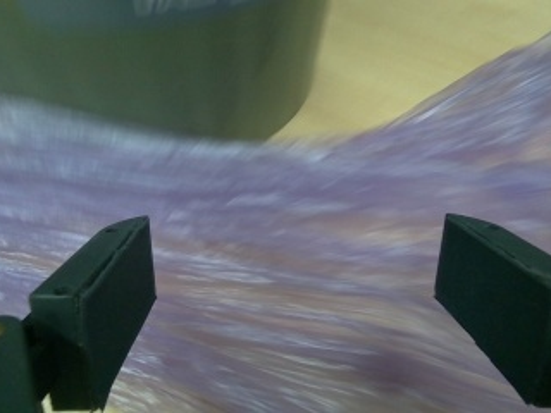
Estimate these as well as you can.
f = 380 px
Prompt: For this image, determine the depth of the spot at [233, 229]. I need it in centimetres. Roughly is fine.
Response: 14 centimetres

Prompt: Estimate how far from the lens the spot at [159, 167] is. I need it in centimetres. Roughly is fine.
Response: 16 centimetres

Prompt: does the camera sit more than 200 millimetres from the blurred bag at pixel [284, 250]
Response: No

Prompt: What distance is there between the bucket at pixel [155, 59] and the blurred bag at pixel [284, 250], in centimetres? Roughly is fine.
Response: 8 centimetres

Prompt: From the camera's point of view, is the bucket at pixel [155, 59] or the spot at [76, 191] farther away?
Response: The spot at [76, 191]

